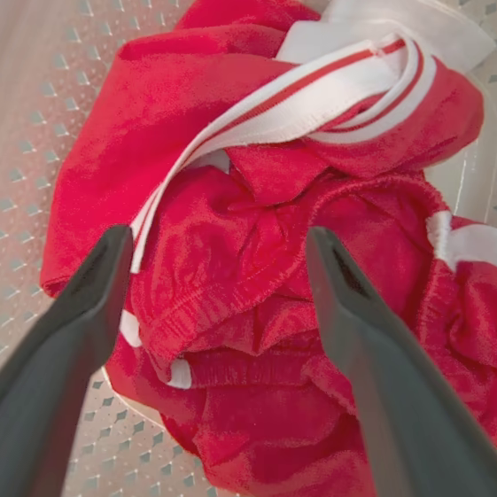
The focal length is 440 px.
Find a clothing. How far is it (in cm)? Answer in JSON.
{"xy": [244, 147], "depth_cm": 17.6}
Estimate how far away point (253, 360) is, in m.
0.190
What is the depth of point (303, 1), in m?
0.222
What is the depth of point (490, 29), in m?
0.183
